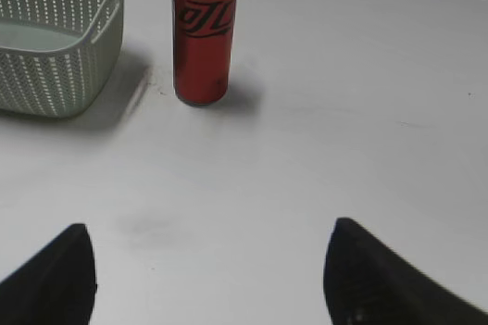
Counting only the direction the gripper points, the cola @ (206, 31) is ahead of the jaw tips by 29 cm.
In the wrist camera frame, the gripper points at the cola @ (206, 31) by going up.
